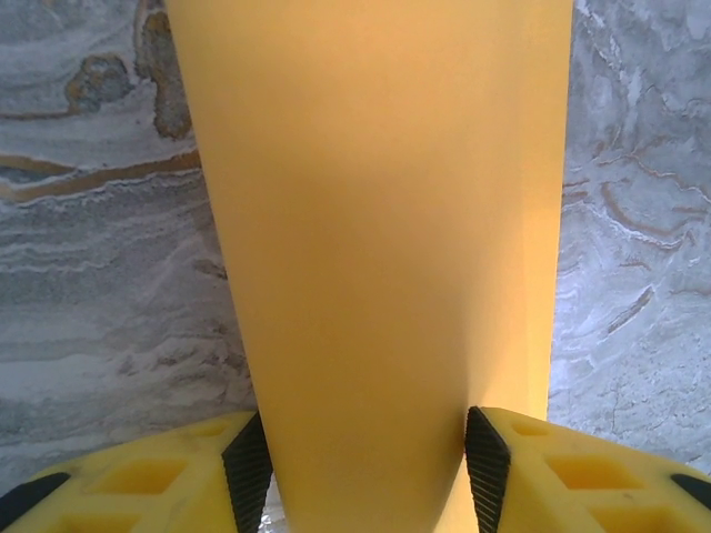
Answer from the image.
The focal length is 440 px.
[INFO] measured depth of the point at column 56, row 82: 6.3 centimeters
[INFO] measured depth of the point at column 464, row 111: 8.1 centimeters
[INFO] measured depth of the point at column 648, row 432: 17.6 centimeters
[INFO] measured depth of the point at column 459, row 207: 8.5 centimeters
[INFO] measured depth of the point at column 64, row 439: 7.5 centimeters
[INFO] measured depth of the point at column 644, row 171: 13.1 centimeters
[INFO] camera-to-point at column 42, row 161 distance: 6.4 centimeters
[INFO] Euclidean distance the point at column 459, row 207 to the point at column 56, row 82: 6.9 centimeters
